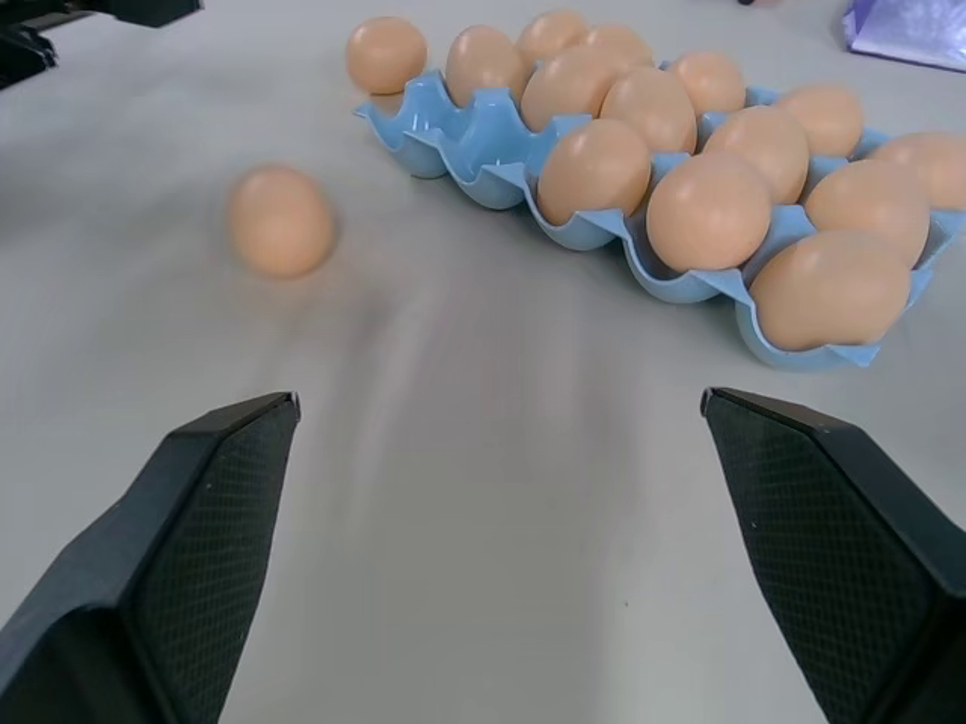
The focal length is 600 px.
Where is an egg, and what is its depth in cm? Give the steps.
Location: (833, 287)
Endpoints: (824, 231), (835, 342)
Size in pixels = √((835 - 824)² + (342 - 231)²) = 112 px
Actual size ≈ 3.9 cm
Depth = focal length · actual size / size in pixels = 600 · 3.9 / 112 = 20.9 cm
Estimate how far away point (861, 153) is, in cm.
25.9
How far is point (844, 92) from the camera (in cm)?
25.5
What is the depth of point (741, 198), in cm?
20.4
